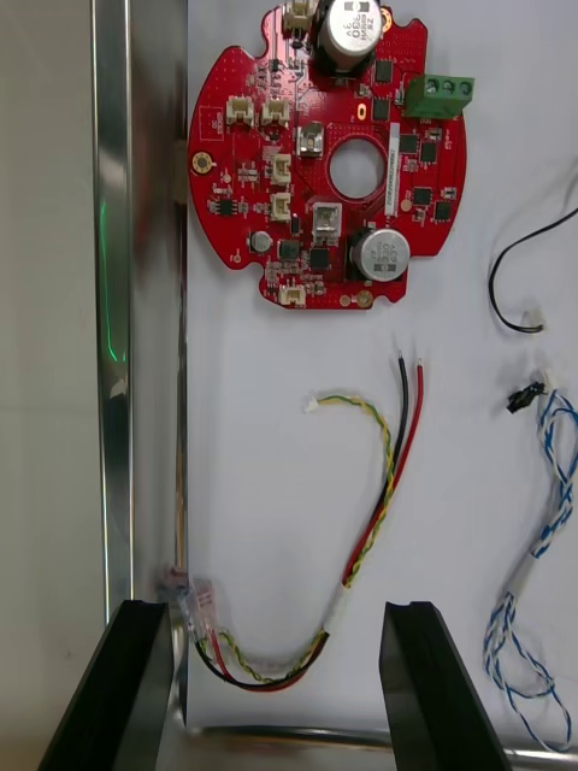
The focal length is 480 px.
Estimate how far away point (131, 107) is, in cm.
13.2
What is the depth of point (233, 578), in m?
0.204
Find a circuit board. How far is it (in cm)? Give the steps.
Pixel: (259, 153)
Edge pixels: (188, 158), (465, 158)
Apparent size = 465 - 188 = 277 px
Actual size: about 9.0 cm
Distance from the camera = focal length * actual size / apparent size = 480 * 9.0 / 277 = 15.6 cm
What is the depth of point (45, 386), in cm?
18.5
